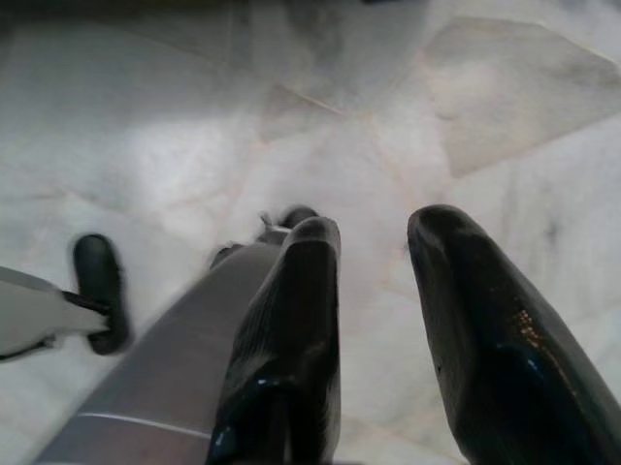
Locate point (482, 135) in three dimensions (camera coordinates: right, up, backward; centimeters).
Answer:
(27.6, 14.5, -62.1)

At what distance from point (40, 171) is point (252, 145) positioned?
32.9cm

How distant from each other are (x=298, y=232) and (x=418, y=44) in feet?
2.036

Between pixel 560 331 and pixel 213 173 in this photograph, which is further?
pixel 213 173

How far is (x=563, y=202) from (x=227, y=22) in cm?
60.9

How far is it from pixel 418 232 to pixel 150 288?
61.1 cm

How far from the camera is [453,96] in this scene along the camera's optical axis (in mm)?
617

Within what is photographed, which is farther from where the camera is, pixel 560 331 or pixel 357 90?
pixel 357 90

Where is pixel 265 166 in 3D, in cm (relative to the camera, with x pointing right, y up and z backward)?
(-7.0, 9.4, -61.6)

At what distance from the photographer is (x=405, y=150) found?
0.622m

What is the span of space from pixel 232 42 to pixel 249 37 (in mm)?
28

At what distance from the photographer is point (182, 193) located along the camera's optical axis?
61.5 cm

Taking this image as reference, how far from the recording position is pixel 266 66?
603 millimetres

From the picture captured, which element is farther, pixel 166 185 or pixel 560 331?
pixel 166 185

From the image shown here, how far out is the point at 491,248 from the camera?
7.3 cm

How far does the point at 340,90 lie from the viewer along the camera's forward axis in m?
0.612

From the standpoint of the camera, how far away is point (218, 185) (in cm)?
61.6

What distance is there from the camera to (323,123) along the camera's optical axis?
61.5 cm

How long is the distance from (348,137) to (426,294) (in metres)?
0.557

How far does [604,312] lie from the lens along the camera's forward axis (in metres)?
0.660

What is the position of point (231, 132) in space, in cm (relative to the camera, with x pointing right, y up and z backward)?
(-12.2, 14.6, -61.1)
